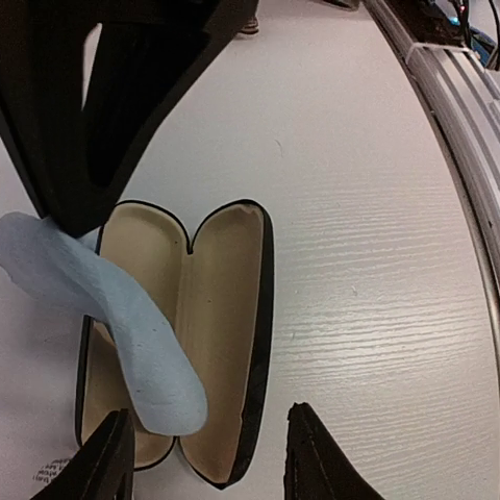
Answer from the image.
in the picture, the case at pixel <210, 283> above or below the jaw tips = above
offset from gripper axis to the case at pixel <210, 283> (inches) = right: 0.3, down: 1.0
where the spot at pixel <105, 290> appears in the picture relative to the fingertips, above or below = above
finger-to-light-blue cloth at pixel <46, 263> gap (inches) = 2.6
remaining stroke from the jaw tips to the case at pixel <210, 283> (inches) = 4.7
